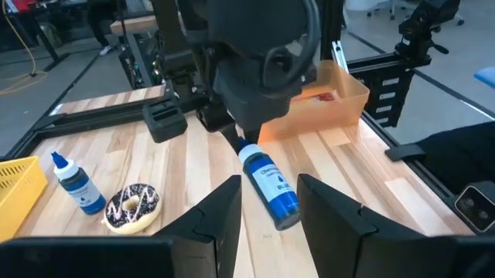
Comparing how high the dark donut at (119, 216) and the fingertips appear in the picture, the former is lower.
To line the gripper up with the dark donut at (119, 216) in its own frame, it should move 0.195 m to the left and 0.166 m down.
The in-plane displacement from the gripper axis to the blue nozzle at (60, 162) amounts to 0.277 m to the left and 0.092 m down.
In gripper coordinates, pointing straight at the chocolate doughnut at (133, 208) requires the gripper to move down.
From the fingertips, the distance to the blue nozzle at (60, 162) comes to 0.366 m.
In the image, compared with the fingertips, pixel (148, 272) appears lower.
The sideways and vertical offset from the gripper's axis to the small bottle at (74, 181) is 0.265 m to the left and 0.122 m down.
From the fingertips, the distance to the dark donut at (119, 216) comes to 0.325 m.
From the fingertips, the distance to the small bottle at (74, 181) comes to 0.367 m.
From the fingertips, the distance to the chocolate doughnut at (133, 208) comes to 0.330 m.
